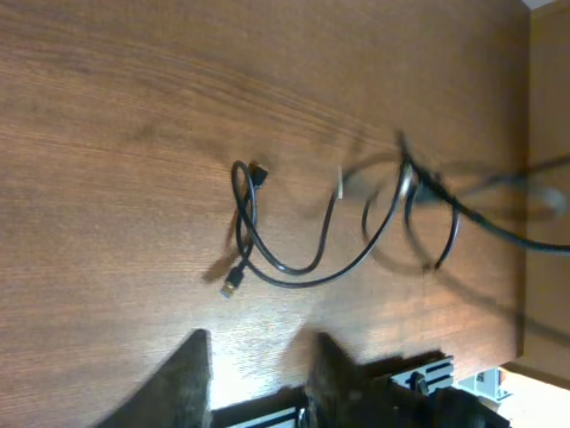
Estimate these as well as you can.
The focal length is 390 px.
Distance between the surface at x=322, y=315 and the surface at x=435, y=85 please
About 437 mm
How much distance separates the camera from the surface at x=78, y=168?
About 313 mm
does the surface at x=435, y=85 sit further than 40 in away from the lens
No
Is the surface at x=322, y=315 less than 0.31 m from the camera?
No
